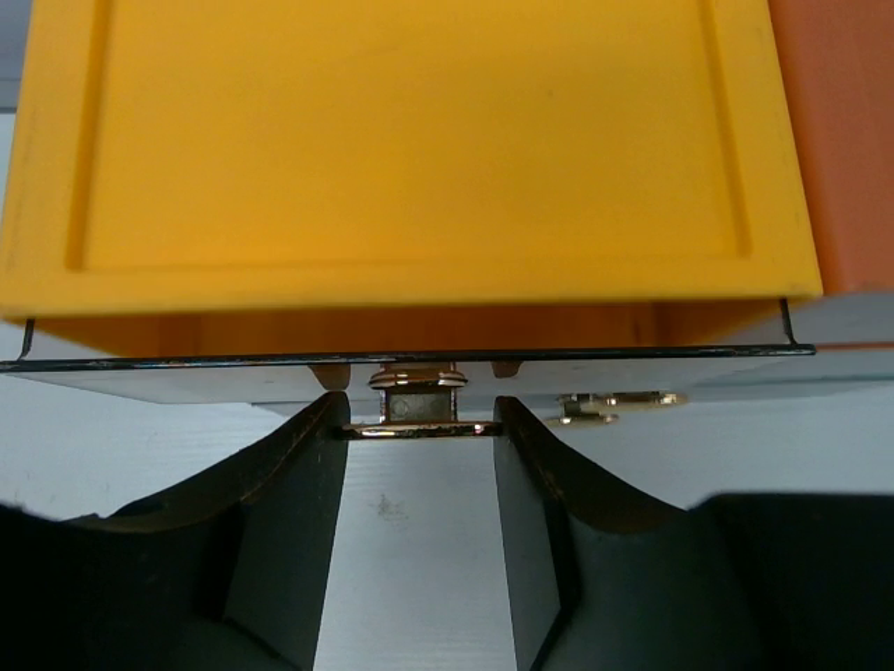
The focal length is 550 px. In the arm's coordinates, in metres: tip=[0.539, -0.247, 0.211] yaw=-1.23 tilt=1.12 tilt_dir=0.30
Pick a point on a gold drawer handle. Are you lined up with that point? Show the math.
Gold drawer handle: pixel (416, 408)
Where the gripper would land if it went straight down: (421, 406)
Offset right in the image ≈ -0.002 m
Offset up in the image ≈ -0.002 m
Image right, in the arm's axes = (cos(yaw), sin(yaw)) = (cos(-1.23), sin(-1.23)) = (0.334, -0.942)
Image up, in the arm's axes = (-sin(yaw), cos(yaw)) = (0.942, 0.334)
Move = offset right × image right + offset up × image up = -0.002 × (0.334, -0.942) + (-0.002) × (0.942, 0.334) = (-0.003, 0.001) m
New position = tip + move = (0.539, -0.247) + (-0.003, 0.001) = (0.536, -0.246) m
Distance to move = √((-0.003)² + 0.001²) = 0.003 m
Lined up (within 0.02 m)? 0.003 < 0.02, so yes
